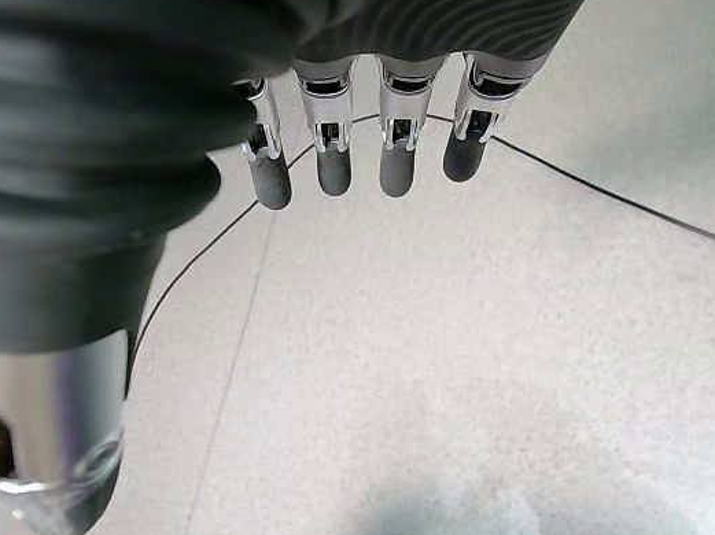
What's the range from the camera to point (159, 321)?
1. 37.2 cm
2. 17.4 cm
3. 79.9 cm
3
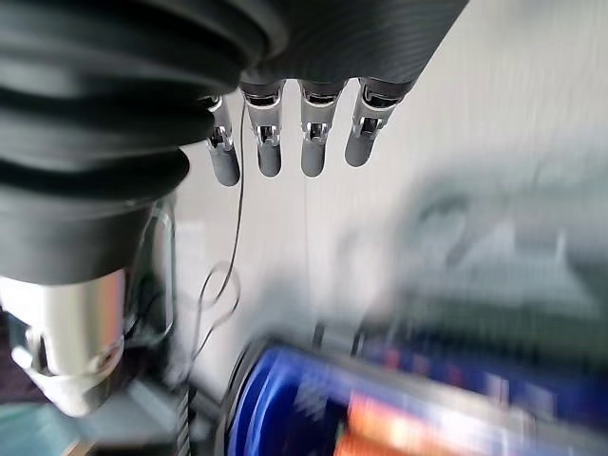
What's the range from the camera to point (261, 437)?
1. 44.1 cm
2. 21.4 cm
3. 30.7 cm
3
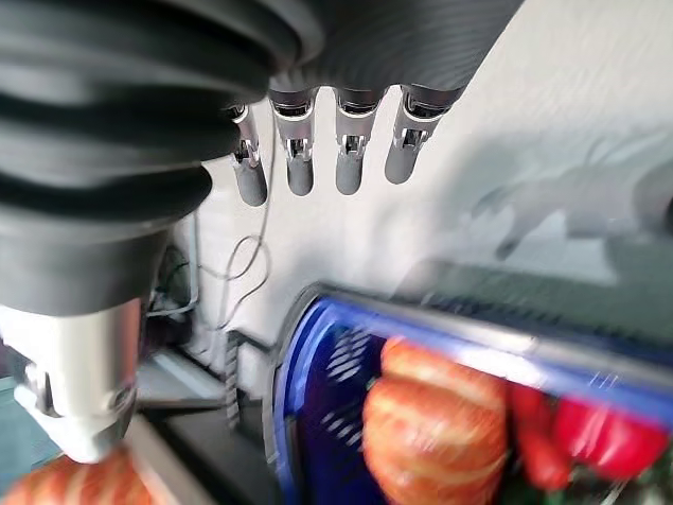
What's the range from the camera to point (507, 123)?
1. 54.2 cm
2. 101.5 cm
1
